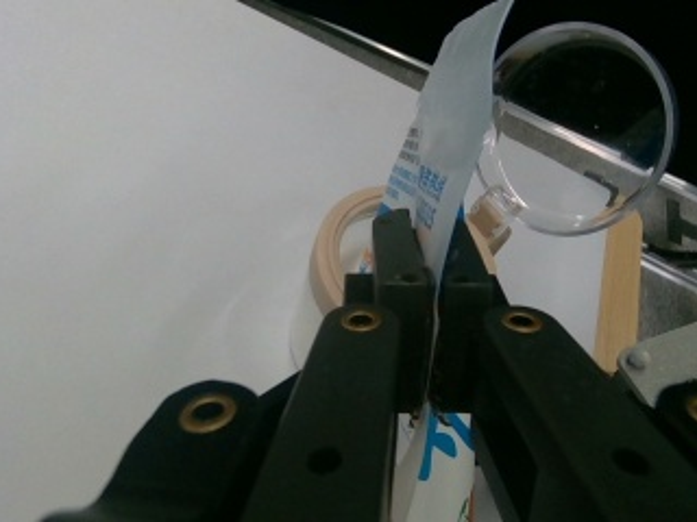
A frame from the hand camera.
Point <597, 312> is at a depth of 33.0 centimetres.
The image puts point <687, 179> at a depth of 140.1 centimetres.
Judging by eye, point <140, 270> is 27.0 centimetres from the camera.
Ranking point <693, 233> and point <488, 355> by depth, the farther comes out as point <693, 233>.
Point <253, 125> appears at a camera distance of 34.7 centimetres.
